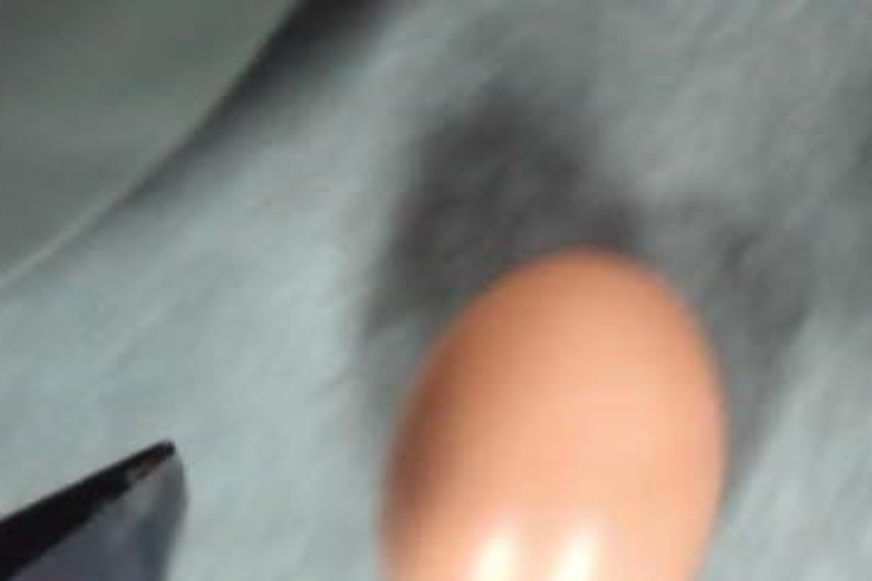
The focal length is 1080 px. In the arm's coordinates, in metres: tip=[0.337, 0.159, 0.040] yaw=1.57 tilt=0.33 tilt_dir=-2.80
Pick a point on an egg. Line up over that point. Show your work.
Egg: pixel (553, 486)
Going straight down, the gripper lands at: (578, 474)
Error right in the picture ≈ -0.002 m
Error up in the picture ≈ 0.001 m
Picture right, in the arm's axes = (cos(yaw), sin(yaw)) = (cos(1.57), sin(1.57)) = (0.001, 1.000)
Picture up, in the arm's axes = (-sin(yaw), cos(yaw)) = (-1.000, 0.001)
Move = error right × picture right + error up × picture up = -0.002 × (0.001, 1.000) + 0.001 × (-1.000, 0.001) = (-0.001, -0.002) m
New position = tip + move = (0.337, 0.159) + (-0.001, -0.002) = (0.336, 0.157) m
Length of the move = √((-0.001)² + (-0.002)²) = 0.002 m
Lined up to begin with (within 0.02 m)? 0.002 < 0.02, so yes
